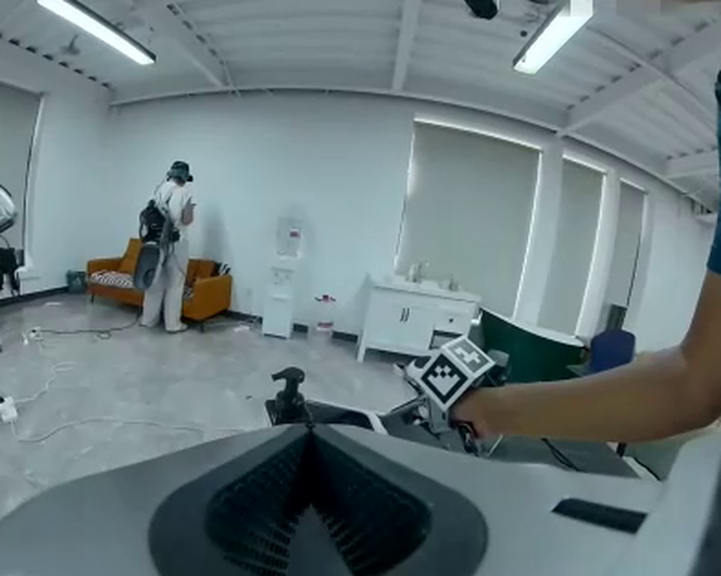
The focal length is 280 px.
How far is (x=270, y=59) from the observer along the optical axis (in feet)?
7.792

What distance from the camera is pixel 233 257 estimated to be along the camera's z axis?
3.145 metres

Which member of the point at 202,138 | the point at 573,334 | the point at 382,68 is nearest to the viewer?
the point at 382,68

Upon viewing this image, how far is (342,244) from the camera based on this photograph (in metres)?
3.120

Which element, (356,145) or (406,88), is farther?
(356,145)

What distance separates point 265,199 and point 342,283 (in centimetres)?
135.6

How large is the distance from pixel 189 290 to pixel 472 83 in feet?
12.185

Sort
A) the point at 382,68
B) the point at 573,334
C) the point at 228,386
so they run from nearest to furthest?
the point at 228,386 → the point at 382,68 → the point at 573,334

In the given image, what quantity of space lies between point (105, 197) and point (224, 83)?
2461 millimetres

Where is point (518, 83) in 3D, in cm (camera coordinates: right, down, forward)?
(168.5, -207.7, 232.2)

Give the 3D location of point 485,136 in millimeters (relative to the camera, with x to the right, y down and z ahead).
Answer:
(1526, -1787, 2985)

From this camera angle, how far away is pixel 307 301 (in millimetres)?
3223

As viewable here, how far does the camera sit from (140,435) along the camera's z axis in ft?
3.640

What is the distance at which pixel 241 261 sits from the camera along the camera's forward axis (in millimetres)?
3151

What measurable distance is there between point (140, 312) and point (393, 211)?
3.274 m

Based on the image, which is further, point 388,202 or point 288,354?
point 388,202

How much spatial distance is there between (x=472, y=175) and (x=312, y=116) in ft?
6.487

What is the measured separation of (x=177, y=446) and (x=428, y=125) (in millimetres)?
3723

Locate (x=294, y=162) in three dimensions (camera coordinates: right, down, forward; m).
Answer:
(-0.737, -1.466, 2.966)

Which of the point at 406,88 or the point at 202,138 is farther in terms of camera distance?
the point at 202,138

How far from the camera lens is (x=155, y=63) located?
2.162 meters

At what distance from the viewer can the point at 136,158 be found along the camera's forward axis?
288.4 centimetres

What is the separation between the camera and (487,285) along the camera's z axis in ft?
10.772
